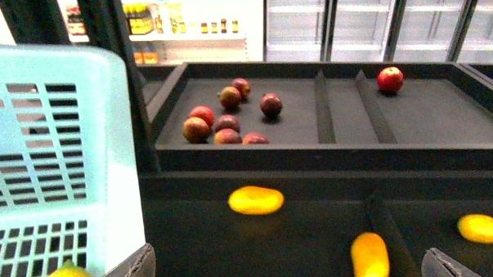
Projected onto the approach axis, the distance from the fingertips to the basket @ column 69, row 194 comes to 23.4 centimeters.
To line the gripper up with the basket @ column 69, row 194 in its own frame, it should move 22.5 centimeters to the left and 12.1 centimeters down.
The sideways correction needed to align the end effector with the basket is 22.5 centimeters to the left.
